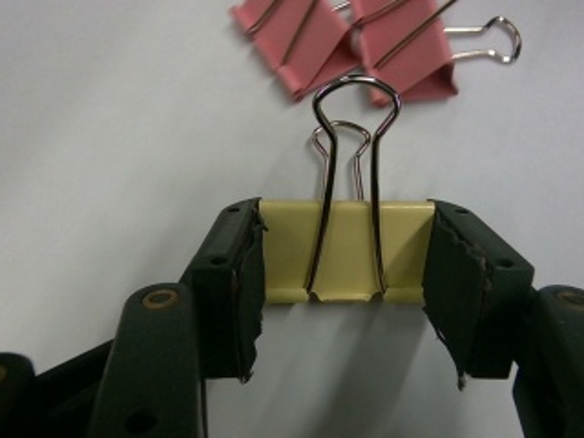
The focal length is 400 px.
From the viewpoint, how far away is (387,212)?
0.300ft

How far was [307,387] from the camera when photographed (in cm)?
10.8

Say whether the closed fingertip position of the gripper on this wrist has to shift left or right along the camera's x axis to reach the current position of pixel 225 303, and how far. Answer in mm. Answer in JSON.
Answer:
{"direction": "left", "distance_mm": 26}

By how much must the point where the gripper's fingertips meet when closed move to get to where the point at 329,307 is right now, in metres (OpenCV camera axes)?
(-0.003, 0.018, 0.000)

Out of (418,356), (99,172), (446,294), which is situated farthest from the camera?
(99,172)

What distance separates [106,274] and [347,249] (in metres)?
0.074

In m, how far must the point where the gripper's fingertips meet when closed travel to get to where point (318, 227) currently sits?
0.022

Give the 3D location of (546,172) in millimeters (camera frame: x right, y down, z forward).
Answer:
(81, -15, 123)

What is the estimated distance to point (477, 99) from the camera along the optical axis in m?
0.132

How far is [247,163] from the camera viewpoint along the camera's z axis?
0.129 meters

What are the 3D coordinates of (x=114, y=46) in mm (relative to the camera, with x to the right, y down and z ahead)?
(-64, -63, 145)

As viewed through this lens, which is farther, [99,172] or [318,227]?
[99,172]

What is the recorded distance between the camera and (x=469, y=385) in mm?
107

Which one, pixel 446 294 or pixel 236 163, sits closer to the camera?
pixel 446 294

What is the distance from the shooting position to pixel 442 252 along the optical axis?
0.282 feet

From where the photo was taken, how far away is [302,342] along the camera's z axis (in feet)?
0.367

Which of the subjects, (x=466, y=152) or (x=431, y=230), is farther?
(x=466, y=152)

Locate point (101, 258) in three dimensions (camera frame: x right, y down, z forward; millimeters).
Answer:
(-57, 12, 121)

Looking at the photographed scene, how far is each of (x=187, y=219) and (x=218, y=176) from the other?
0.017 meters

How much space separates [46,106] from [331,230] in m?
0.112

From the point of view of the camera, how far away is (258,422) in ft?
0.349

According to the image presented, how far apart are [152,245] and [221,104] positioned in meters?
0.052

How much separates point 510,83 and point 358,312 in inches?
3.75

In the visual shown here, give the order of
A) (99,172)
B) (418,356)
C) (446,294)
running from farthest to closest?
(99,172)
(418,356)
(446,294)

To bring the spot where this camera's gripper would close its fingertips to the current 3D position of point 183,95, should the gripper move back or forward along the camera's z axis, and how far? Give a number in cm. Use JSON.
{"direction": "forward", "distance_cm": 2.5}

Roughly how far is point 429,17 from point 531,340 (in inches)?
3.78

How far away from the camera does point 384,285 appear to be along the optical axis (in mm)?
98
